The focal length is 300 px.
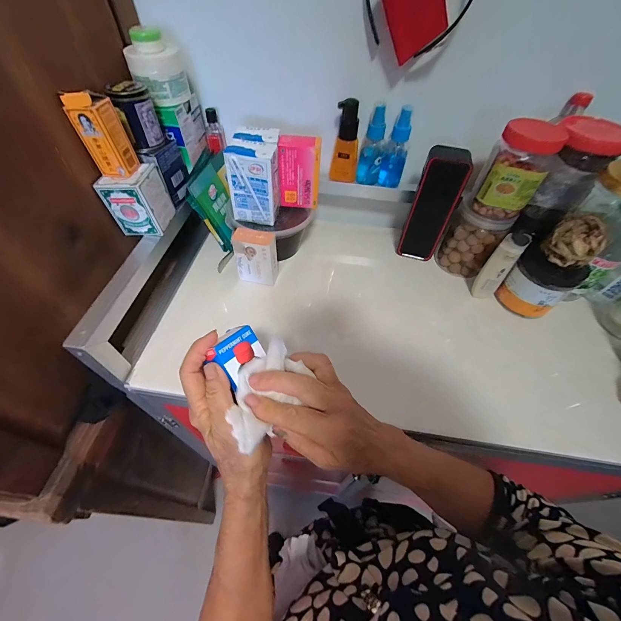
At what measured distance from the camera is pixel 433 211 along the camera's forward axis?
47.7 cm

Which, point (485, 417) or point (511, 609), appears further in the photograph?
point (485, 417)

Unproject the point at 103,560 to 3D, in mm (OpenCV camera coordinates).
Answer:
(-969, 1174, 1384)

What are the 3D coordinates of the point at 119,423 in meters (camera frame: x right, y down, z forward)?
(-0.283, 0.167, 0.436)

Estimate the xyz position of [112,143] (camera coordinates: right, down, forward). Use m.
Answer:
(-0.228, -0.192, 0.340)

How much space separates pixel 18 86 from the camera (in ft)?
0.881

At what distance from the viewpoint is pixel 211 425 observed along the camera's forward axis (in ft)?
0.813

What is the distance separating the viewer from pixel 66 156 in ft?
1.061

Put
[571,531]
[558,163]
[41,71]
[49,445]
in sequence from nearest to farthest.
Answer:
1. [571,531]
2. [41,71]
3. [49,445]
4. [558,163]

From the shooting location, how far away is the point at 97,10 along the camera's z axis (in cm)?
33.6

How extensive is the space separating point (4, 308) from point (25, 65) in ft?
0.742

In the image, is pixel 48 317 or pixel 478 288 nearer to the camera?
pixel 48 317

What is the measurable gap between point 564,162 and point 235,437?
50.8cm

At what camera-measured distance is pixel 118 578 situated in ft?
4.576

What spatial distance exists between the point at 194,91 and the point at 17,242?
0.328m

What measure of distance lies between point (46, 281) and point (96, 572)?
1737 mm

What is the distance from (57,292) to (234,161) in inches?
10.26

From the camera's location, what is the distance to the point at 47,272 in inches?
12.48

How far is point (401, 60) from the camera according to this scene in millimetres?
381

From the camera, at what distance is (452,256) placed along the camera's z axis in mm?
505

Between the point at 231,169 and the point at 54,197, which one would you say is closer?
the point at 54,197

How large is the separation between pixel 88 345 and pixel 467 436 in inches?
17.65

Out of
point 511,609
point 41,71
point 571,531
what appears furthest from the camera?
point 41,71
